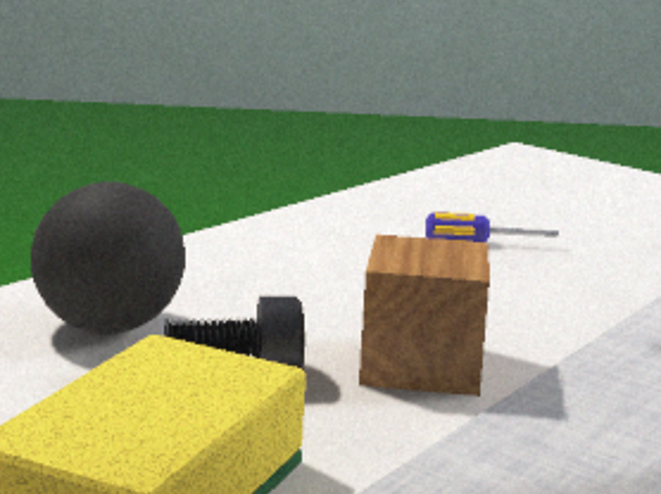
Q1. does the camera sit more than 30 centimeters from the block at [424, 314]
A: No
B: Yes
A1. B

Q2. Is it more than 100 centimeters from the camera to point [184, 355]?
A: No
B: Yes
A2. A

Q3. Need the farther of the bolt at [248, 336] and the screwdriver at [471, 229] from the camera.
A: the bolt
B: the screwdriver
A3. B

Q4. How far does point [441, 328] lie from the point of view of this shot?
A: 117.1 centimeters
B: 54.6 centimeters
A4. B

